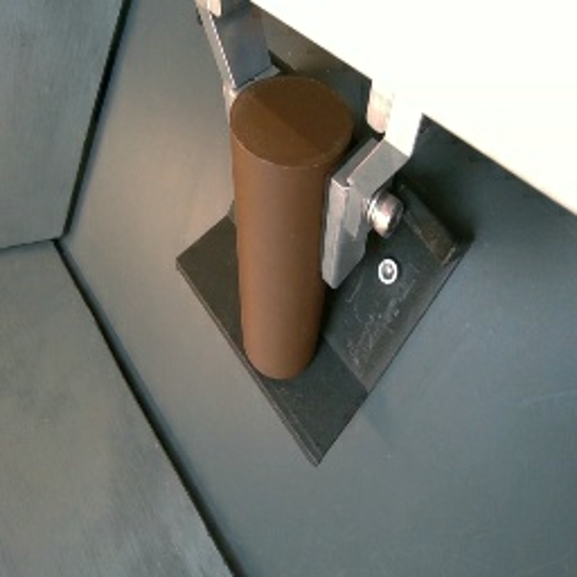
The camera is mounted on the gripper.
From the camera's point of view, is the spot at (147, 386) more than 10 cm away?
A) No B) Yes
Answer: B) Yes
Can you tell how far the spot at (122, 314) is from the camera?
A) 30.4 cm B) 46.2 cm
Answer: A) 30.4 cm
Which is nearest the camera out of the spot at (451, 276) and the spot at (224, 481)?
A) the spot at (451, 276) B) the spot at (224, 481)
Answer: A) the spot at (451, 276)
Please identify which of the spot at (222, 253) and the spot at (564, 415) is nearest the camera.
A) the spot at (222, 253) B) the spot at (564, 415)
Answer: B) the spot at (564, 415)
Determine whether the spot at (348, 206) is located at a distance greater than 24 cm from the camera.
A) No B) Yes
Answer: A) No
